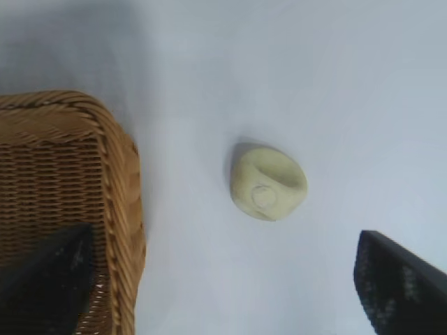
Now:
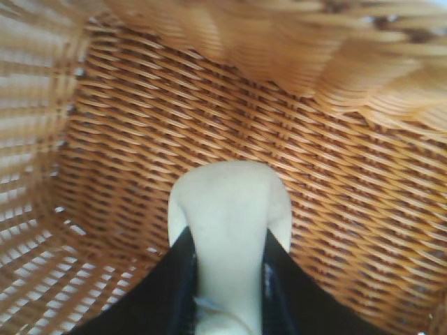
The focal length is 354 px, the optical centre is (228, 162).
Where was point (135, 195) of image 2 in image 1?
out of view
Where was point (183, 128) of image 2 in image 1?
out of view
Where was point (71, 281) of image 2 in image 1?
out of view
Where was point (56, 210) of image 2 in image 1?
out of view
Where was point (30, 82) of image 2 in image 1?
out of view
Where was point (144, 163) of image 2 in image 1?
out of view
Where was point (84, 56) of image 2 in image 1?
out of view
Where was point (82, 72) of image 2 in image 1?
out of view
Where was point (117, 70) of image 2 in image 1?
out of view
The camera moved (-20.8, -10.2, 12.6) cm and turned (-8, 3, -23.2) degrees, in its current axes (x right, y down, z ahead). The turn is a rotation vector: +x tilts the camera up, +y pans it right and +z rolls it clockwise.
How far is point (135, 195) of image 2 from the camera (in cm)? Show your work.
Match in image 1: out of view, so can't triangulate
Depth ≈ 20.2 cm
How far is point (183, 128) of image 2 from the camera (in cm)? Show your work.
Match in image 1: out of view, so can't triangulate
Depth ≈ 19.0 cm
